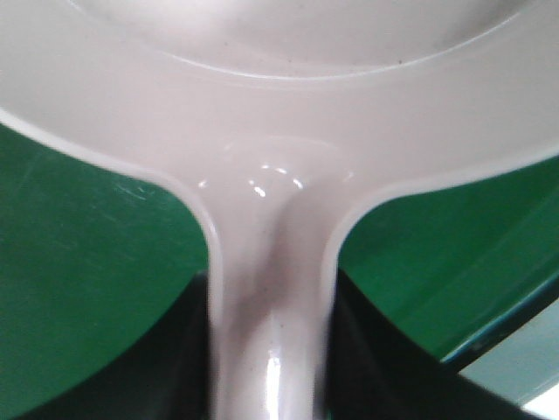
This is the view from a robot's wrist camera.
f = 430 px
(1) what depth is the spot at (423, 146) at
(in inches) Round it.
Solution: about 5 in
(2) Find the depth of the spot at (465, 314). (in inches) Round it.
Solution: about 8 in
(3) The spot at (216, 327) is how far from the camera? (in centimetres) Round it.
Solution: about 9 cm
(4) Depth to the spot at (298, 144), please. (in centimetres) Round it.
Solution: about 12 cm
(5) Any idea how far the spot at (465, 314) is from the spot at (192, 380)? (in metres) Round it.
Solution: about 0.18 m
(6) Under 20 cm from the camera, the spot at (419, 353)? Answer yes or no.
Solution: yes
